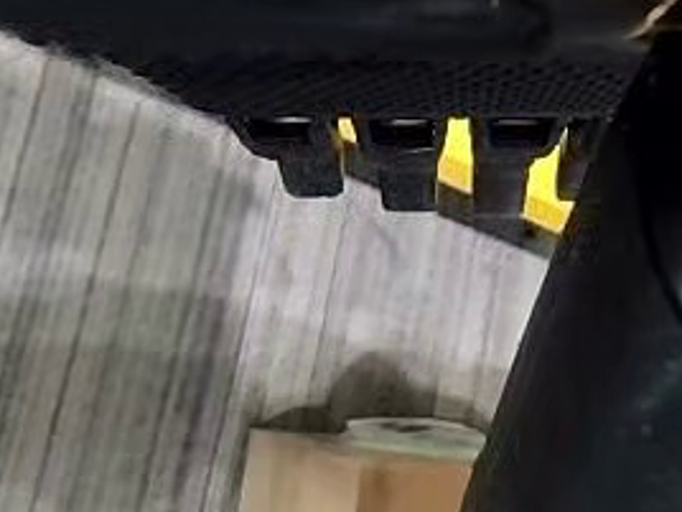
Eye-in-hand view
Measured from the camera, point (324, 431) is 0.65 m away.
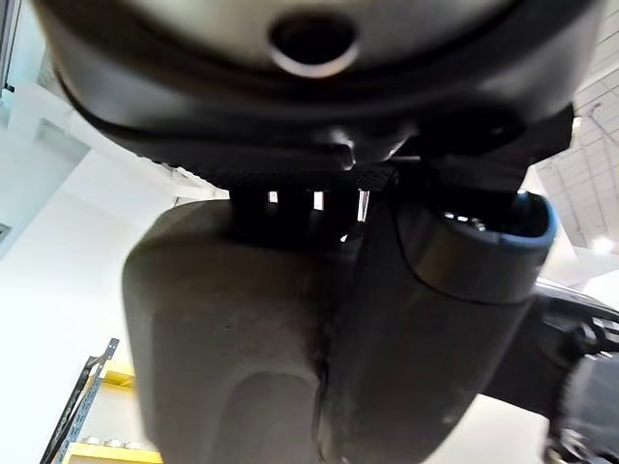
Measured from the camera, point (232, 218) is 0.11 m away.
